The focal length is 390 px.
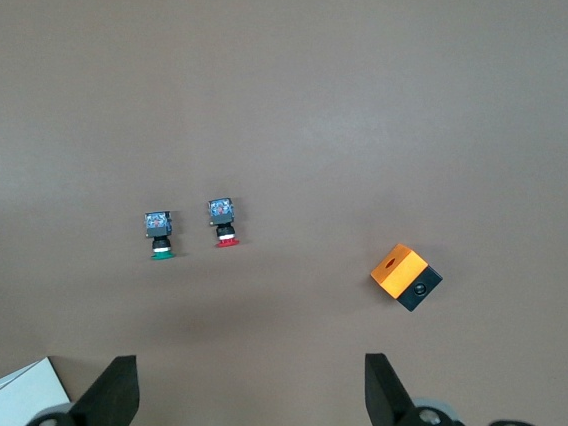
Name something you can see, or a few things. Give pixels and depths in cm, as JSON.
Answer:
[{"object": "red button", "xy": [222, 221], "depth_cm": 62.5}]

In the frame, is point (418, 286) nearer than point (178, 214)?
Yes

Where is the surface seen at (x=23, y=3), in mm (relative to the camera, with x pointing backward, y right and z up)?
(-628, -427, 344)

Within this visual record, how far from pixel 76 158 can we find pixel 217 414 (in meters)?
0.511

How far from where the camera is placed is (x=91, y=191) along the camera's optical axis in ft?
2.141

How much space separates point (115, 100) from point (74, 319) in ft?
1.271

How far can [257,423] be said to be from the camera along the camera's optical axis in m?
0.681

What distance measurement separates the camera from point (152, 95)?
639 millimetres

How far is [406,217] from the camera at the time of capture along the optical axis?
0.649m

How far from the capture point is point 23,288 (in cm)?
66.6

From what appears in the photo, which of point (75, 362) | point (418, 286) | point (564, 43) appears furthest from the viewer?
point (75, 362)

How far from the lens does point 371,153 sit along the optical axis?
0.642 metres

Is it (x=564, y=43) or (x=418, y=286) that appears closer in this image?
(x=418, y=286)

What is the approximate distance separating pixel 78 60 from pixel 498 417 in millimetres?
945

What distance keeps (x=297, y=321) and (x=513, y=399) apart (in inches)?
15.86

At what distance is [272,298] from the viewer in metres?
0.663

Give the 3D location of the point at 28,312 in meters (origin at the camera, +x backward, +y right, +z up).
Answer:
(-0.669, -0.453, -0.176)

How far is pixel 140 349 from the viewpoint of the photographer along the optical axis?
2.205 ft
